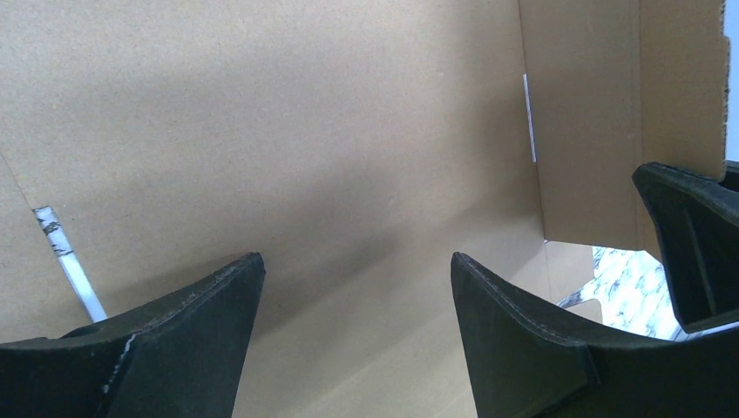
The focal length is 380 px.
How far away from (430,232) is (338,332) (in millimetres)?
73

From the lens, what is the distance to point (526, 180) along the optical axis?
0.259m

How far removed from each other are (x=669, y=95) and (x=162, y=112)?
0.223m

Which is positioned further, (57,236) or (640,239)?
(640,239)

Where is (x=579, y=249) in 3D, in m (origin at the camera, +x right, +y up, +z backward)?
(0.174, -0.030, -0.316)

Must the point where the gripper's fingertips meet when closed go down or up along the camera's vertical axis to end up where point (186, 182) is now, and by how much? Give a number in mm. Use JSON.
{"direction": "up", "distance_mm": 30}

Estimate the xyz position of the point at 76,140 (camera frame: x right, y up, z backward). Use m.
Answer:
(-0.092, 0.023, -0.116)

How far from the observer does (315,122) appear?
6.39 inches

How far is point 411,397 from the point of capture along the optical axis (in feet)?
0.706

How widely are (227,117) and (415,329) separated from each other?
0.146m

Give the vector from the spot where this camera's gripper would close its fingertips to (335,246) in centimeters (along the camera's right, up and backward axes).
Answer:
(-1.0, 0.4, -2.6)

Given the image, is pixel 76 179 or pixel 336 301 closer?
pixel 76 179

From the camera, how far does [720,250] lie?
153 millimetres

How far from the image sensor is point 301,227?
16.4 cm

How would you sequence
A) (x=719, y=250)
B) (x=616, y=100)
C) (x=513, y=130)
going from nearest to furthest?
(x=719, y=250)
(x=616, y=100)
(x=513, y=130)

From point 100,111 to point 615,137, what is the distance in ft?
0.801

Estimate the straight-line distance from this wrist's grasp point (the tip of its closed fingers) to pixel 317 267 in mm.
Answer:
28

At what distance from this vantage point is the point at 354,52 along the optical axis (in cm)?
17.0

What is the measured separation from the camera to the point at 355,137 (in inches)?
6.90

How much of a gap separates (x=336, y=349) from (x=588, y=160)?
0.187 metres

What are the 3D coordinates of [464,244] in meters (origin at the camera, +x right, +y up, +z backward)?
(0.055, -0.019, -0.228)

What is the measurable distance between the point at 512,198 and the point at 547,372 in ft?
0.645

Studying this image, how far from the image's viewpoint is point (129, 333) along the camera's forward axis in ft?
0.235

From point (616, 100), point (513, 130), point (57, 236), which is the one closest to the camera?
point (57, 236)

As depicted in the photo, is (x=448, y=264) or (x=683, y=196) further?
(x=448, y=264)

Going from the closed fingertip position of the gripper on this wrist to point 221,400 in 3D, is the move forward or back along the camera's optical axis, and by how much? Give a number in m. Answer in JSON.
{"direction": "back", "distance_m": 0.041}

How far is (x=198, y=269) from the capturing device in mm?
141
